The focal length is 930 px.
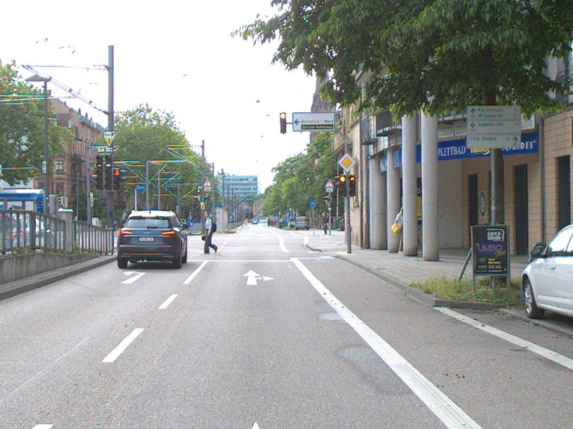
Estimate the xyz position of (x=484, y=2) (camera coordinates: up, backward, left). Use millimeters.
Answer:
(3174, -14607, -3099)

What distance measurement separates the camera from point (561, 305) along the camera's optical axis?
13.0m

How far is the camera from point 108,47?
37103 millimetres

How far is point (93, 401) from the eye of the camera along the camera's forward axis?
7.62 meters

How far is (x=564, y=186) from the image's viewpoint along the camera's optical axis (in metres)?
28.1

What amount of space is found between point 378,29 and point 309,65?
10.3 ft

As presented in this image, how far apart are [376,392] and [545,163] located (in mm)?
22391

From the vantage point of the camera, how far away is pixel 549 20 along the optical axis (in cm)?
1884

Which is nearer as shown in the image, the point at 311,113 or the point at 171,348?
the point at 171,348

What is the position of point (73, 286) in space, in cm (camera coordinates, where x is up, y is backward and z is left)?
(-149, -2037, 469)

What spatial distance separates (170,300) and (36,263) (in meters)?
6.04

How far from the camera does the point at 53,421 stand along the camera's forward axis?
22.8 feet

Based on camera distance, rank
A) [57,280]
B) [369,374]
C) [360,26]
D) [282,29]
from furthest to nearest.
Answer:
[57,280] > [282,29] > [360,26] > [369,374]

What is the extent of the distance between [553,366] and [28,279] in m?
13.5

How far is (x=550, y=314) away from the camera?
14484mm

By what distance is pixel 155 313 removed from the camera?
14.7 metres

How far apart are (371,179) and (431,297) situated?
23.0 metres

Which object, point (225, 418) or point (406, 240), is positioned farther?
point (406, 240)

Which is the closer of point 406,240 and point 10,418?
point 10,418

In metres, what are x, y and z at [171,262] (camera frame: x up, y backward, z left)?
(-1.47, -29.72, 3.67)

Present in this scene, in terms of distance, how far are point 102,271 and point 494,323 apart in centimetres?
1433

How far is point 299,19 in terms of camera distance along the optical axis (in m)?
17.7

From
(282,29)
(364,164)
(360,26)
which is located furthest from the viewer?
(364,164)
